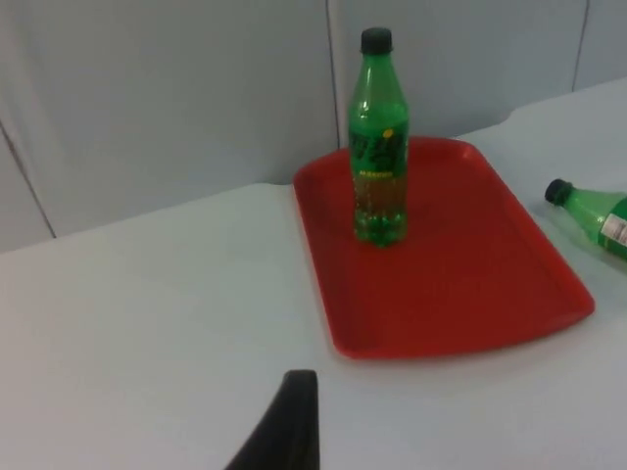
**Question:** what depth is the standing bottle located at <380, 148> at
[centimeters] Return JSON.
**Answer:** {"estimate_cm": 60.2}

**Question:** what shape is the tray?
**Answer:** It's roughly rectangular with rounded corners.

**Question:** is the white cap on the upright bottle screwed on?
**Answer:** The cap on the upright bottle is black, not white, and it looks to be on.

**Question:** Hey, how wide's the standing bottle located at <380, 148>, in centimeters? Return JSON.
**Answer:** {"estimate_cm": 6.0}

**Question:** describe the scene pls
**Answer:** A red tray sits on a white surface with a green, black-capped bottle standing on it. Another green bottle lies on its side to the right, partly cut off by the frame. There's a pale panel behind, and a dark piece, likely part of the gripper, pokes in at the bottom.

